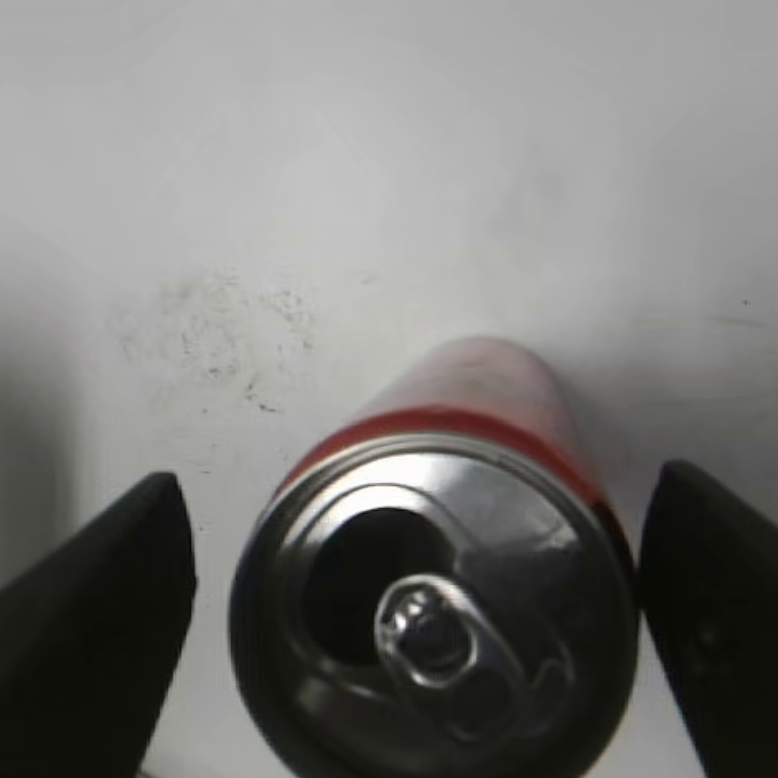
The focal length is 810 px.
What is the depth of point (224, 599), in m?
0.265
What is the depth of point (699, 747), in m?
0.105
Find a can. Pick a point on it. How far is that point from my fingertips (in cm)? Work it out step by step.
Where the fingertips would meet: at (419, 534), depth ≈ 12.1 cm
Can: at (435, 622), depth ≈ 11.1 cm
Forward = object depth - fingertip depth = 11.1 - 12.1 = -1.0 cm
Right of the fingertips ≈ 0.2 cm
Down from the fingertips ≈ 1.0 cm
Distance = √(forward² + right² + down²) = √((-1.0)² + 0.2² + 1.0²) = 1.4 cm
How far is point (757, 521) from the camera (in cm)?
10.2
